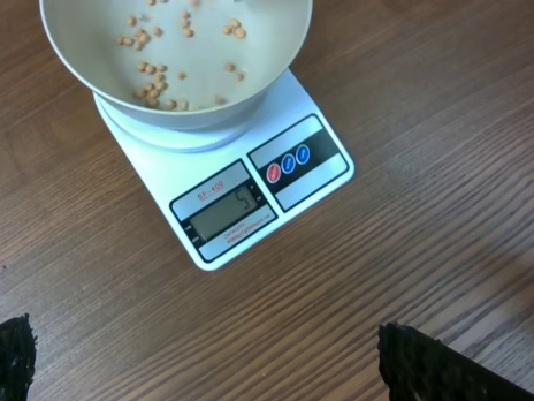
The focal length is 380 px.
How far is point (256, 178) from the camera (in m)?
0.294
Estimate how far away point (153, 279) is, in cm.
29.7
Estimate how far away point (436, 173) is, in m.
0.325
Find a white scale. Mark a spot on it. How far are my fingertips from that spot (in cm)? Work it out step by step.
Where the fingertips would meet: at (212, 340), depth ≈ 9.5 cm
White scale: at (231, 183), depth ≈ 29.2 cm
Ahead = object depth - fingertip depth = 29.2 - 9.5 = 19.7 cm
Right of the fingertips ≈ 1.3 cm
Down from the fingertips ≈ -5.3 cm
Distance = √(ahead² + right² + down²) = √(19.7² + 1.3² + (-5.3)²) = 20.4 cm
